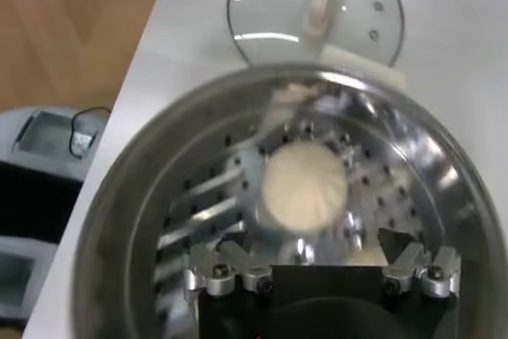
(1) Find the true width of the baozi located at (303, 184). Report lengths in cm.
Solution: about 7.2 cm
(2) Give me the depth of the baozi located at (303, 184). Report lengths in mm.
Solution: about 262 mm
